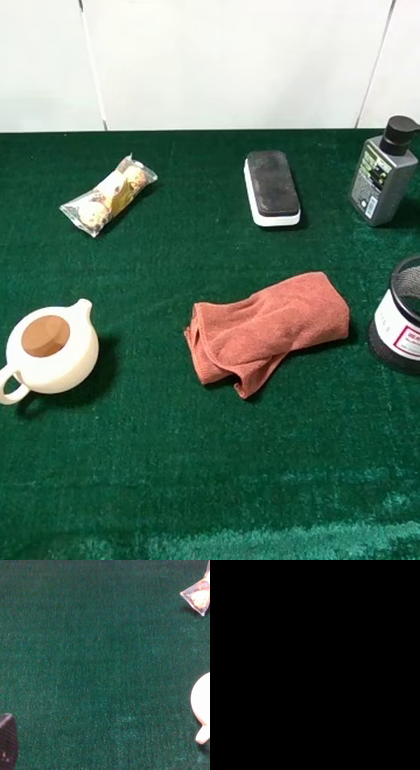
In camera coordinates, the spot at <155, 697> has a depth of 0.398 metres.
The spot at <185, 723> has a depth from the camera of 0.380 metres.
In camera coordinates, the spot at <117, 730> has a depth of 0.371 metres.
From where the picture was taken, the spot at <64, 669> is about 0.420 metres away.
